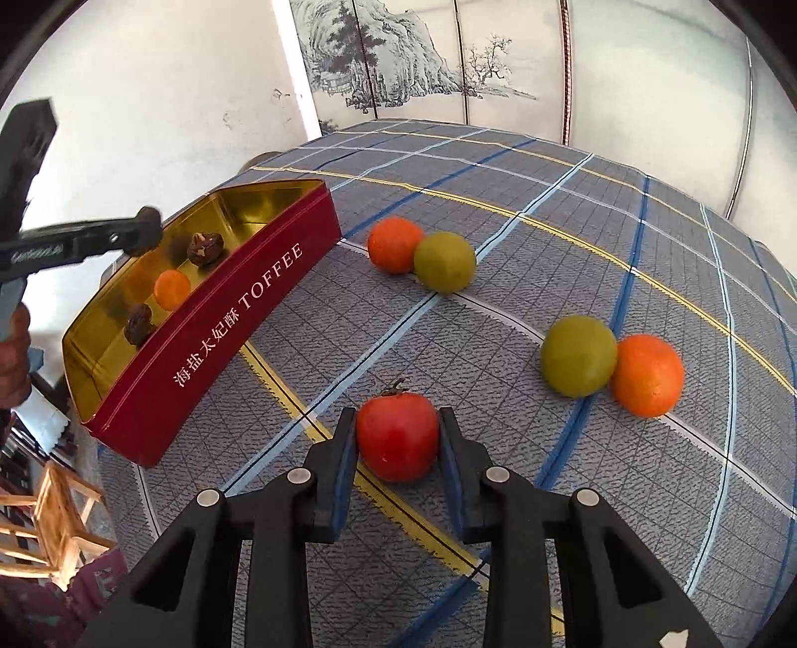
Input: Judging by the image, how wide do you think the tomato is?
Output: 3.2 centimeters.
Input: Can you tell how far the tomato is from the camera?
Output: 9.8 centimeters.
